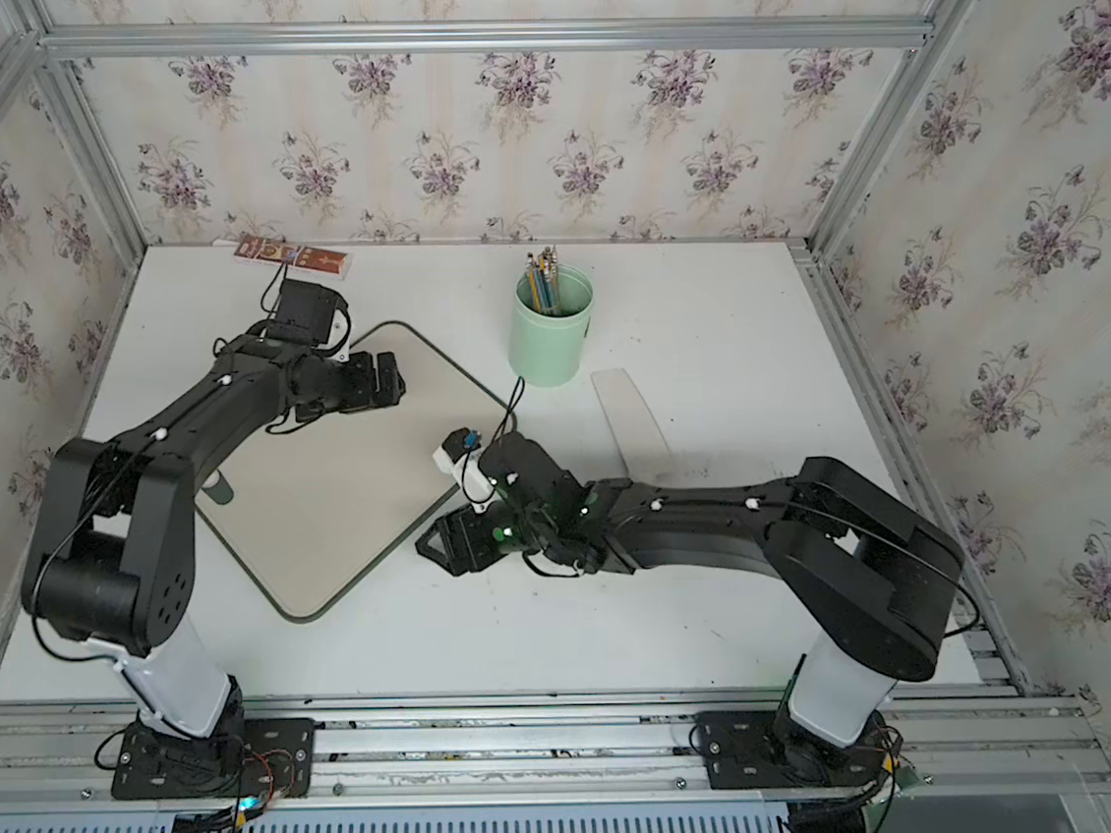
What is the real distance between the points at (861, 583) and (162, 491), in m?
0.458
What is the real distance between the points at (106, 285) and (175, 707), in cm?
77.8
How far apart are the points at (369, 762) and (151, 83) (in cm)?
93.1
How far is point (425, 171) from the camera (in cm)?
117.4
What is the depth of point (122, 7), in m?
0.958
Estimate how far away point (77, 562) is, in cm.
47.4
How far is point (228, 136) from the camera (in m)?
1.115
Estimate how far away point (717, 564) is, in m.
0.562
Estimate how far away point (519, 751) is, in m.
0.765
